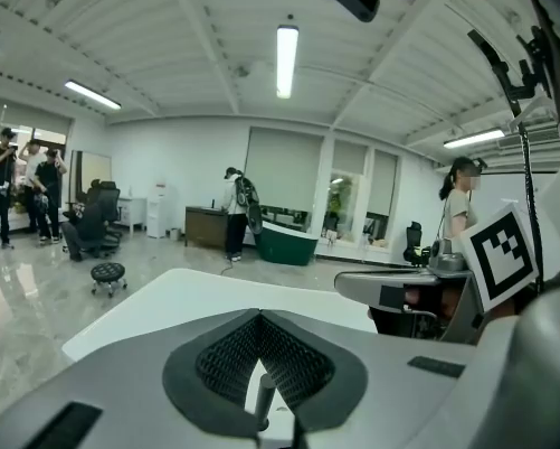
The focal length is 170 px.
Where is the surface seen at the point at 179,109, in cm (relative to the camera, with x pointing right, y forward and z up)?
(-209.6, 284.4, 253.0)

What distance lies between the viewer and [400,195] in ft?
11.63

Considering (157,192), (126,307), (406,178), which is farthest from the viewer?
(406,178)

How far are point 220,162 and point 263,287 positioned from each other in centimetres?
311.4

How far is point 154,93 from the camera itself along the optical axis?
7.344ft

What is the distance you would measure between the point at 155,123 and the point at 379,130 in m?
5.01

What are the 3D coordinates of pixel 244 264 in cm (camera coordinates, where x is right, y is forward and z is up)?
(-55.6, 257.8, -63.9)

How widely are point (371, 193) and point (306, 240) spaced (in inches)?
79.16

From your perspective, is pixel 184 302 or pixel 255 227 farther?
pixel 255 227

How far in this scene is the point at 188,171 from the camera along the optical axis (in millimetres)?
3242

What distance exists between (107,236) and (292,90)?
160.31 inches

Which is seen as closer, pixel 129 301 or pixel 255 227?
pixel 129 301

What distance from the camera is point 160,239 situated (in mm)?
2844

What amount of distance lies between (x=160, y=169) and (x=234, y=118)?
202.1 centimetres

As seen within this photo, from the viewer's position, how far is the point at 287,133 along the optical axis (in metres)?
3.40

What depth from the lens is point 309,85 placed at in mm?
2232

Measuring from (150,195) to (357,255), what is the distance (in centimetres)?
460.9

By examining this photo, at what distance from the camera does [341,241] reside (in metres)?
3.66

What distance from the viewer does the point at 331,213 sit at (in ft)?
12.01

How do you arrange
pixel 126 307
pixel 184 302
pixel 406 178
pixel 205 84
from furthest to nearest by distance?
pixel 406 178
pixel 205 84
pixel 184 302
pixel 126 307

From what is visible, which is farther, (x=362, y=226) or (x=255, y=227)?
(x=362, y=226)

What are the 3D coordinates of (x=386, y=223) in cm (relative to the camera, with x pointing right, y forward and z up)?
(252.8, 376.6, 3.0)

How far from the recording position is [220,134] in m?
3.21
